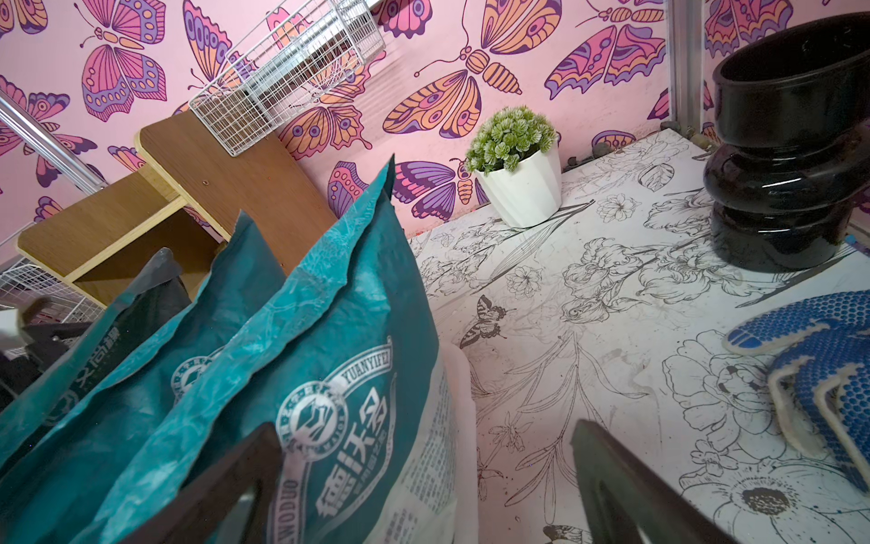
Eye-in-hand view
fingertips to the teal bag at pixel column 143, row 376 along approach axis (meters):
0.05
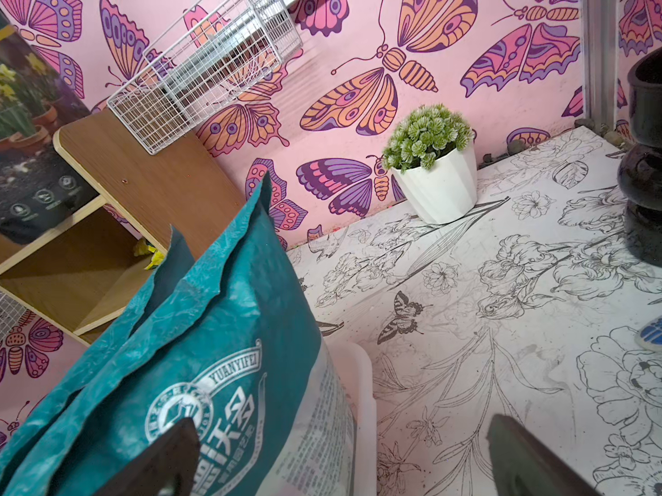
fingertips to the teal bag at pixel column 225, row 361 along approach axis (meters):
0.03
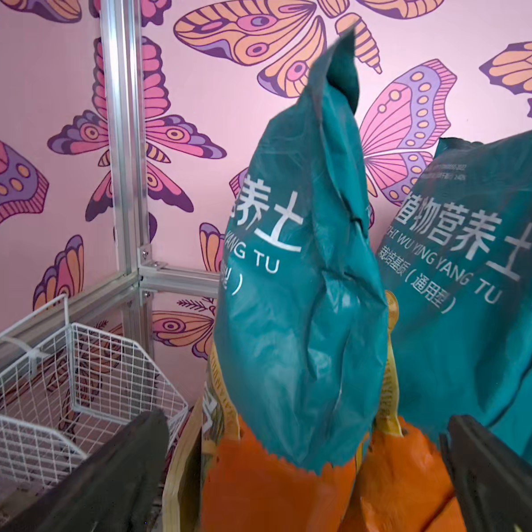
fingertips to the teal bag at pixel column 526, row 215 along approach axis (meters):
0.09
